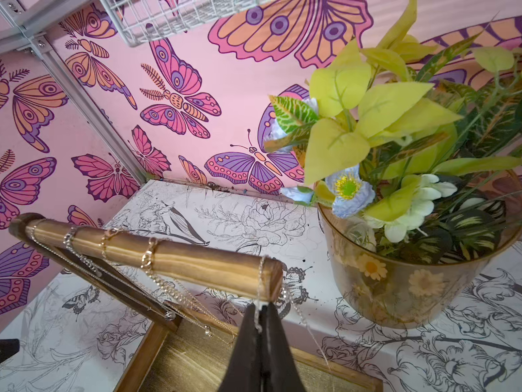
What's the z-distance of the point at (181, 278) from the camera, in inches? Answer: 4.5
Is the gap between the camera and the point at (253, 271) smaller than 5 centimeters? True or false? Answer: false
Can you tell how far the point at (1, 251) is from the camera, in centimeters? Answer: 48.3
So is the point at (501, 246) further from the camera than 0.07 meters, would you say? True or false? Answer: true
